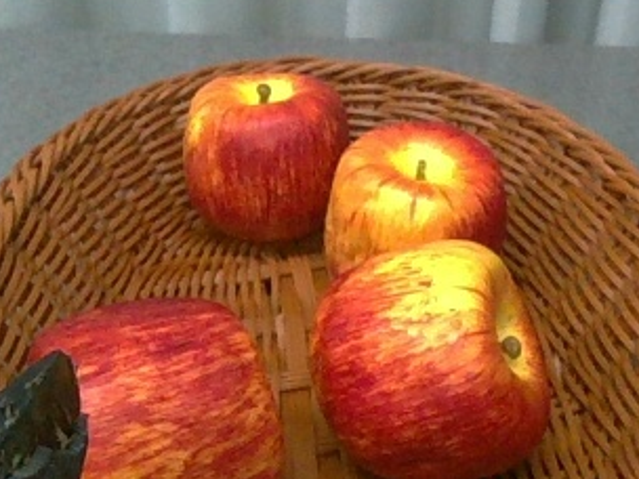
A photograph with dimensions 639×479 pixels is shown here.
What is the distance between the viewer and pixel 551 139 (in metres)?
0.342

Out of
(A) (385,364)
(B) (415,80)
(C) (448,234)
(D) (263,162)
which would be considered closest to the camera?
(A) (385,364)

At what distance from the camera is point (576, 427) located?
10.98 inches

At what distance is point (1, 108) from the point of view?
50.2cm

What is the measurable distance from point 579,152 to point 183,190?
170 mm

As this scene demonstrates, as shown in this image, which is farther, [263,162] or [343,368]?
[263,162]

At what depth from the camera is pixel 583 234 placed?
31.4 centimetres

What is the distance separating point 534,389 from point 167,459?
101mm

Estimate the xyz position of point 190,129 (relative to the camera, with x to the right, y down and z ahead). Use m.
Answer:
(-0.051, -0.044, 0.330)

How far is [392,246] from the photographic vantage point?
286 millimetres

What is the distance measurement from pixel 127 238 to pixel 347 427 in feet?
0.490

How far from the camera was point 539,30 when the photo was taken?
24.52 inches

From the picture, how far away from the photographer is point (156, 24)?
0.635 meters

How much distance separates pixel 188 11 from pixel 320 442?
42.1cm

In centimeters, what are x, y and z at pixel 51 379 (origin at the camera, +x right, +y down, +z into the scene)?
(-2.9, 1.5, 9.3)

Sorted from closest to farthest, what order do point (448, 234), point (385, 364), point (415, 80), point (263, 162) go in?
point (385, 364) → point (448, 234) → point (263, 162) → point (415, 80)

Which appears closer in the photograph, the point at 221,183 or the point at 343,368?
the point at 343,368

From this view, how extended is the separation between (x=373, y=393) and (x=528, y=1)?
1.498 ft

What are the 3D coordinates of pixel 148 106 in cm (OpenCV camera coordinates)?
(-7.4, -5.8, 36.3)

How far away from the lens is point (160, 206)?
14.30 inches

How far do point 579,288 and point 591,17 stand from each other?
15.26 inches

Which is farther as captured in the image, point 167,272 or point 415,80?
point 415,80

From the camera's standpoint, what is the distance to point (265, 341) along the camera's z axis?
314 mm
